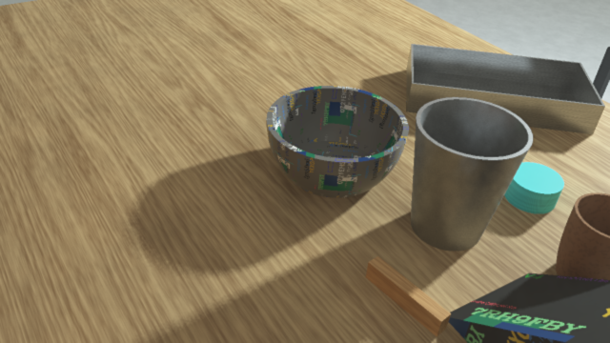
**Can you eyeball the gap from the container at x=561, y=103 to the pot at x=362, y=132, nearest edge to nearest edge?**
Approx. 3 inches.

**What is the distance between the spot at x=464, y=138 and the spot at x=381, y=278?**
Approx. 5 inches.

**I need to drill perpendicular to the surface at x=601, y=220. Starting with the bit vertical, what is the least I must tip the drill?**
Approx. 87 deg.

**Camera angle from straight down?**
Approx. 53 deg.

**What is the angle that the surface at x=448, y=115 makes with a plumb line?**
Approx. 7 deg.

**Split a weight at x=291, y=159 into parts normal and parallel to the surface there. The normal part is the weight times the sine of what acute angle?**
Approx. 6 deg.

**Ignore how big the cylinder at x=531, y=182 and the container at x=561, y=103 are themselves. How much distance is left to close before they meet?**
Approx. 4 inches.

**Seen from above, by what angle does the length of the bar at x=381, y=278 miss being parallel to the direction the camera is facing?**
Approx. 43 deg.

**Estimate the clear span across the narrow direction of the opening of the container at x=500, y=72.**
Approx. 4 inches.

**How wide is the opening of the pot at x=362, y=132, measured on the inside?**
Approx. 5 inches.

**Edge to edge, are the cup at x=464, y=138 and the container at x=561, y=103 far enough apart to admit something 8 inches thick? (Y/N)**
N.

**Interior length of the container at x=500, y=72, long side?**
Approx. 8 inches.

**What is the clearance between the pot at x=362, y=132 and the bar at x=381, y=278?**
Approx. 3 inches.

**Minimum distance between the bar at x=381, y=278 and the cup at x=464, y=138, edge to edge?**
Approx. 2 inches.

